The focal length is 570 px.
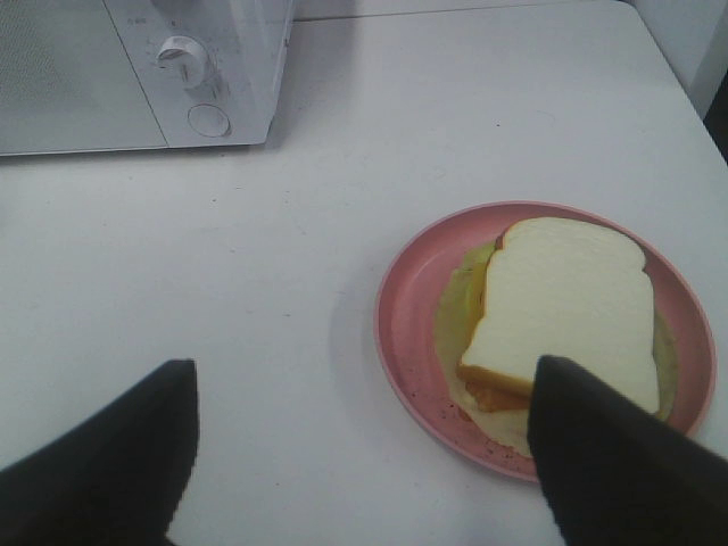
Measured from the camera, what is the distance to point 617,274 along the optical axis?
362 mm

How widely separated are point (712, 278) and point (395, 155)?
272 mm

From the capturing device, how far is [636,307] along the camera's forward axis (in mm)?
347

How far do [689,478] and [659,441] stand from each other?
0.033ft

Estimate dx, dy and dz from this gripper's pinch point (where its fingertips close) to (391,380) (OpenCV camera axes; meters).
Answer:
(0.018, 0.051, 0.241)

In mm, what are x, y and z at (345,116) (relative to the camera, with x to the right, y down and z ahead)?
(-19, -134, 568)

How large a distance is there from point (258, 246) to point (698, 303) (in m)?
0.32

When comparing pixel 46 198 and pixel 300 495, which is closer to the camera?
pixel 300 495

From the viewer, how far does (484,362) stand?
33.1cm

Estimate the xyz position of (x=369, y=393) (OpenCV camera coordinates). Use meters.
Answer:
(0.004, 0.095, 0.381)

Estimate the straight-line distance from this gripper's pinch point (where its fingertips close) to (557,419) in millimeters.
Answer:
39

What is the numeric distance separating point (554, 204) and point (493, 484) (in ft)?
0.70

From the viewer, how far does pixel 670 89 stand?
558 millimetres

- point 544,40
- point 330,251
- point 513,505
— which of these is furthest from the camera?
point 544,40

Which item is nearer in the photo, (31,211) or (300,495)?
(300,495)

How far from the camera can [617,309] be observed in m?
0.35

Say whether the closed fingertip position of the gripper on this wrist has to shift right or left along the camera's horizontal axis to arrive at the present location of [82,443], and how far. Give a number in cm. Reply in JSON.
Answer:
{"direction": "left", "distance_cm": 4.1}

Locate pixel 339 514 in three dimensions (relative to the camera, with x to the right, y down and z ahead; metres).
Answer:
(-0.014, 0.155, 0.335)

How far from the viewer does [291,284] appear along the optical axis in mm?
442

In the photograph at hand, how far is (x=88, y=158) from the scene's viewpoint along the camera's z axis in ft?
1.83

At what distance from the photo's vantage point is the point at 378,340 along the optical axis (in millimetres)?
375

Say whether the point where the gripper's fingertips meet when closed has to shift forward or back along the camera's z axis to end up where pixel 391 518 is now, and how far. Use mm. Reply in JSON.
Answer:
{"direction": "forward", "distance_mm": 212}

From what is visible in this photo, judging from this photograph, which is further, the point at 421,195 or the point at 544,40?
the point at 544,40

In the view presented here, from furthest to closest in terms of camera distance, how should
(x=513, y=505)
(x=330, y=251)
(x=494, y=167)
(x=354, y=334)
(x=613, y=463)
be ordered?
1. (x=494, y=167)
2. (x=330, y=251)
3. (x=354, y=334)
4. (x=513, y=505)
5. (x=613, y=463)

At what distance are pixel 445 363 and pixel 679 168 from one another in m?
0.29

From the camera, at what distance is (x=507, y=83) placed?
0.58 meters

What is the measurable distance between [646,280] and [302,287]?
0.24 meters
